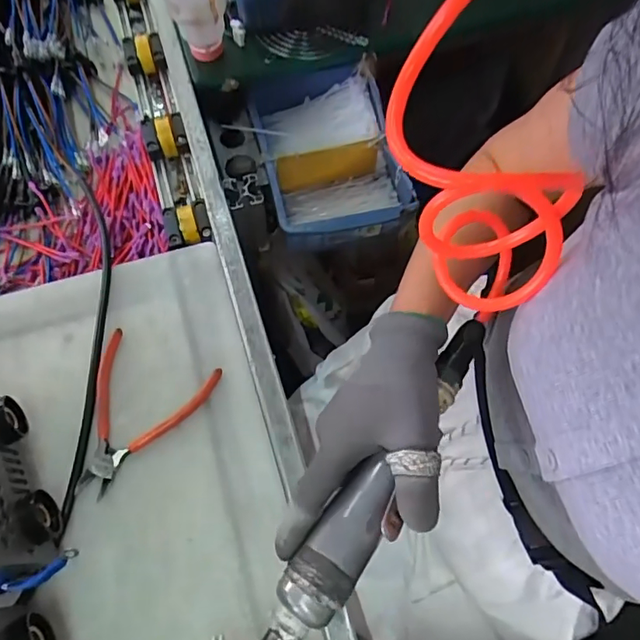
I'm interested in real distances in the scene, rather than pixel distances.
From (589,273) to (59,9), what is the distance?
84.3 cm

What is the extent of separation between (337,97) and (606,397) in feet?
1.816

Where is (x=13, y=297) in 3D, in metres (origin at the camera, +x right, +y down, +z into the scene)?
(-0.300, -0.022, 0.508)

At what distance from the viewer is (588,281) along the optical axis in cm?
27.2

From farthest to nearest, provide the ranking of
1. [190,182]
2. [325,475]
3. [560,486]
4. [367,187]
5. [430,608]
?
[367,187] → [190,182] → [430,608] → [325,475] → [560,486]

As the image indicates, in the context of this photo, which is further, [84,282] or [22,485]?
[84,282]

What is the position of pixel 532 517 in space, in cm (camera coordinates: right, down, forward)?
(16.3, 15.2, 39.9)

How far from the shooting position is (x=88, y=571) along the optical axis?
0.407 meters

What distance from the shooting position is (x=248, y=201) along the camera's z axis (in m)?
0.574

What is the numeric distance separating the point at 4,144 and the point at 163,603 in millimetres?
585

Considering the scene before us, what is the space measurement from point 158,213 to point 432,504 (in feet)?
1.503

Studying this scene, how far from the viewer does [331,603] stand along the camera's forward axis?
0.301m

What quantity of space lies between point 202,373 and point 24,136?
0.423 metres

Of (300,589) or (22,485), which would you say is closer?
(300,589)

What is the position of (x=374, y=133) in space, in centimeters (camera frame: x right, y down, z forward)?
(7.0, -24.0, 66.7)

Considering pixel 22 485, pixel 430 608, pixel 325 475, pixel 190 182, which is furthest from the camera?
pixel 190 182

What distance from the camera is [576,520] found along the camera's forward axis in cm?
28.5

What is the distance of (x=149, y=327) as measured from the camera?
505mm

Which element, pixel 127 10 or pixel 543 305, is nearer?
pixel 543 305

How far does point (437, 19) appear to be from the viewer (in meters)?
0.234

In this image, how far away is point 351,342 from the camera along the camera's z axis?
603 mm

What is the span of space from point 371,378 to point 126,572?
0.839ft

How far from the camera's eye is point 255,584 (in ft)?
1.361
